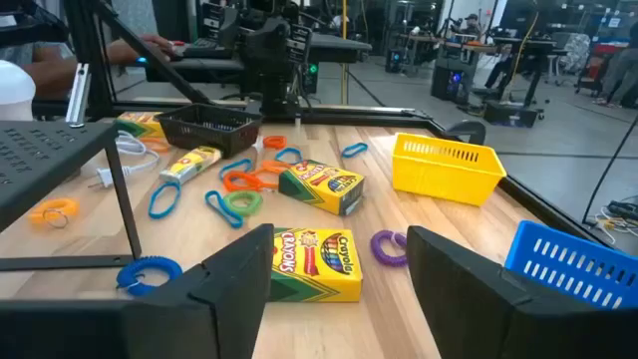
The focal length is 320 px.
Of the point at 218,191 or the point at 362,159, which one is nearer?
the point at 218,191

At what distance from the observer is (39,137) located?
0.22 metres

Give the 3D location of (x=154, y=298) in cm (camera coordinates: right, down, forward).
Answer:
(-2.9, 2.1, 5.7)

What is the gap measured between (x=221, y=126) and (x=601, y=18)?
5938mm

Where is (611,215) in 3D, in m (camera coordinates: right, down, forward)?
(1.953, 0.225, 2.115)

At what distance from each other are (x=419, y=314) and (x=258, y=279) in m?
0.24

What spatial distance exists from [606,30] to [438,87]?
7.541 feet

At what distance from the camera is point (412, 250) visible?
0.10 meters

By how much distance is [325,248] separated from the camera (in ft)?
1.01

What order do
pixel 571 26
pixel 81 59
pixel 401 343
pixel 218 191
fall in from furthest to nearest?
pixel 571 26 → pixel 81 59 → pixel 218 191 → pixel 401 343

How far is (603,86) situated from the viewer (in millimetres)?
4705

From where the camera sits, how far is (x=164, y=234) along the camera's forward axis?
34.8 centimetres

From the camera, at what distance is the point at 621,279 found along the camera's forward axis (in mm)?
281

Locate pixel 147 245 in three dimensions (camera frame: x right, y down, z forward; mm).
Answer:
(-175, 66, 331)

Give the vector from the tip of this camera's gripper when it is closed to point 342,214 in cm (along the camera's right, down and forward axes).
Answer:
(2.2, 2.3, 29.9)

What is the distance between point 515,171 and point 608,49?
142.90 inches

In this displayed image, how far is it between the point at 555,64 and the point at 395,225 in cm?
624.0

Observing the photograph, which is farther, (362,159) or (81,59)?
(81,59)

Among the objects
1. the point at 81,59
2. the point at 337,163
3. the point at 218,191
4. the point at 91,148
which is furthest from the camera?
the point at 81,59

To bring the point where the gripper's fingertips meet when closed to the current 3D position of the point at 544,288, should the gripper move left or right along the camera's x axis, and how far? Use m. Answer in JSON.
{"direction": "right", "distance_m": 0.036}

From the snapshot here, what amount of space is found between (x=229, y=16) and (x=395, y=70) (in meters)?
5.52

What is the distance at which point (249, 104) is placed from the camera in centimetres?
74.9

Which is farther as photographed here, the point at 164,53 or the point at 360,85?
the point at 360,85

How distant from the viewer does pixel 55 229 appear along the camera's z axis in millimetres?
341

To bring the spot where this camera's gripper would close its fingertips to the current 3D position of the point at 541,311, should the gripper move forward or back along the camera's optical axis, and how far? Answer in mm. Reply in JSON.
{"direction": "back", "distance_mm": 54}

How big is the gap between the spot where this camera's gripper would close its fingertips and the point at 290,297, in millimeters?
190

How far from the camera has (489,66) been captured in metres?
4.52
